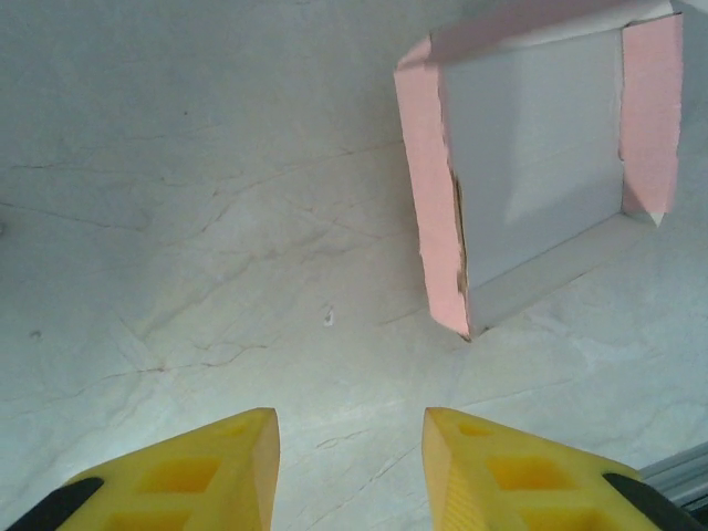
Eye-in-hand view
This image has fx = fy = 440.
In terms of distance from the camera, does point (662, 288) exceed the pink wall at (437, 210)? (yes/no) yes
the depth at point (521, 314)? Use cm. I'd say 29.7 centimeters.
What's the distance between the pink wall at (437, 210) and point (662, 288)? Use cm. Roughly 26.6 centimeters.
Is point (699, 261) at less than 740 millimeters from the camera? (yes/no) yes
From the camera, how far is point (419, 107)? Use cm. Close to 19.5 centimeters.
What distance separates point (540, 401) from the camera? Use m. Depth: 0.309 meters.
